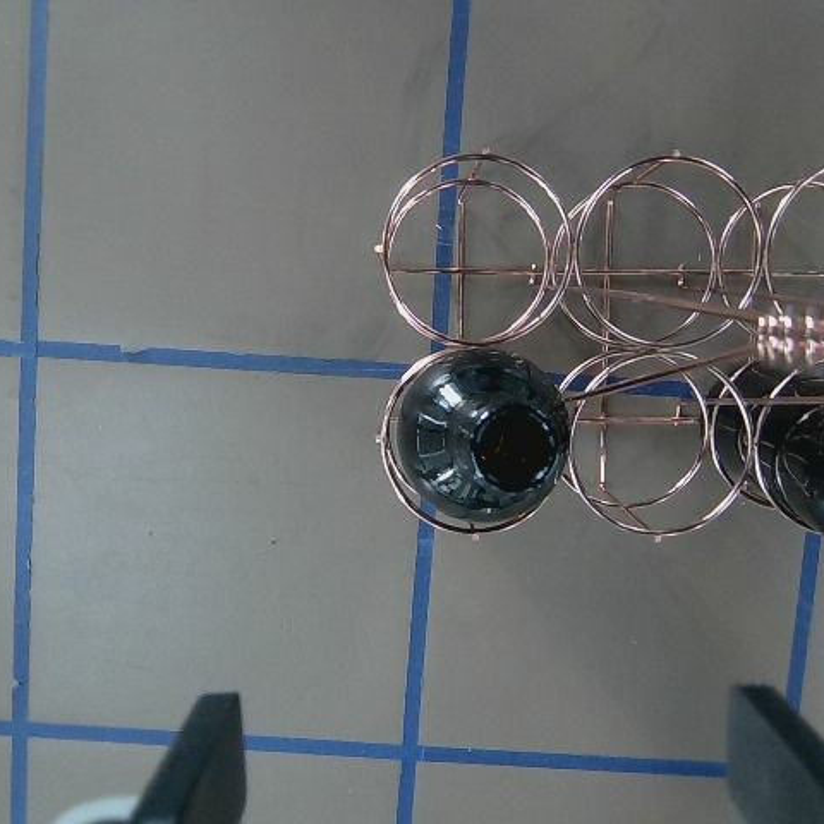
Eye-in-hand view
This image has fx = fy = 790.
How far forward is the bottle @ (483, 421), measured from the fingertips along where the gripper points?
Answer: approx. 7.1 centimetres
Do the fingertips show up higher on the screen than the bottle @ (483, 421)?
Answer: no
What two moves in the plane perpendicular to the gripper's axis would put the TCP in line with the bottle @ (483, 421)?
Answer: 0.5 centimetres right and 5.0 centimetres up
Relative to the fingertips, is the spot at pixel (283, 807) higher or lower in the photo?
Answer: lower
